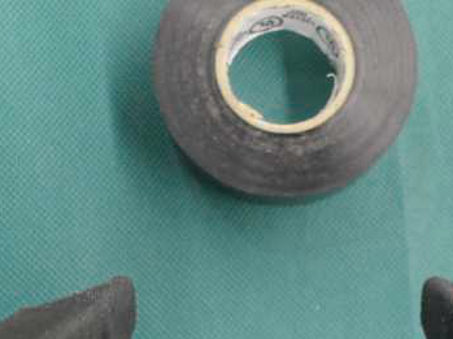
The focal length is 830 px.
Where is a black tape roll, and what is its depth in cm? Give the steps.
Pixel: (336, 3)
Endpoints: (155, 78), (414, 78)
Apparent size = 414 - 155 = 259 px
True size ≈ 6.8 cm
Depth = focal length × true size / apparent size = 830 × 6.8 / 259 = 21.8 cm
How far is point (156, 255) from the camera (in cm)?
23.0
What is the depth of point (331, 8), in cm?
21.7
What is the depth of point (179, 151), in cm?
23.2
